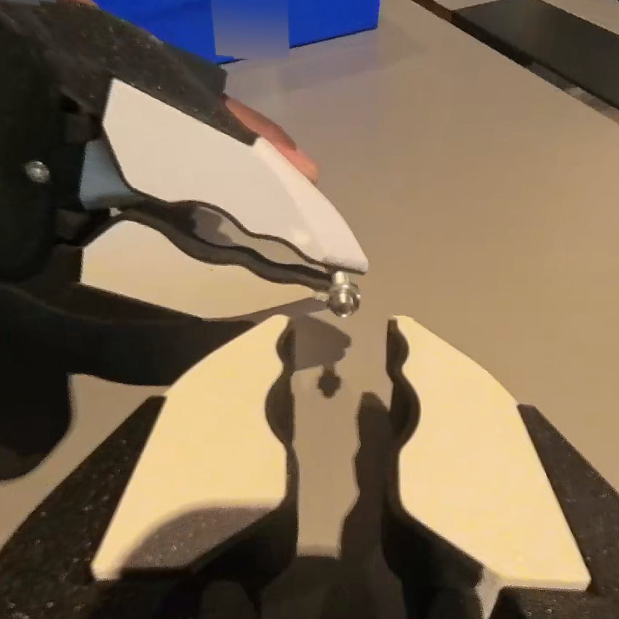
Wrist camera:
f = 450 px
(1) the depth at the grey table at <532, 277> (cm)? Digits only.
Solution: 23.5
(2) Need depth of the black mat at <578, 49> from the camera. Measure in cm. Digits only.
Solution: 41.4
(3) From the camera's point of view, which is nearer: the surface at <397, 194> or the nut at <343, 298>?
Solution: nut at <343, 298>
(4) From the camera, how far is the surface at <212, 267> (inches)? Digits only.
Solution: 6.1
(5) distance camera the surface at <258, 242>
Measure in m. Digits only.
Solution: 0.274
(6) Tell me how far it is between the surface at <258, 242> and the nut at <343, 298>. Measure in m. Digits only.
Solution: 0.144
